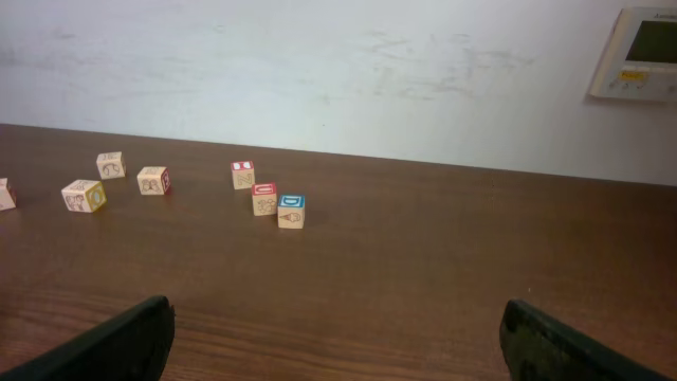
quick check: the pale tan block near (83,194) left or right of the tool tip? Left.
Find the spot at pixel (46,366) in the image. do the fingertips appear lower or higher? Higher.
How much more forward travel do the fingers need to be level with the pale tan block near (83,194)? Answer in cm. Roughly 30.2 cm.
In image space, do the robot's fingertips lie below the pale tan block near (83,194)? Yes.
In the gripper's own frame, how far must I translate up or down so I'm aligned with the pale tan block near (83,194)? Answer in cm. 10.7 cm down.
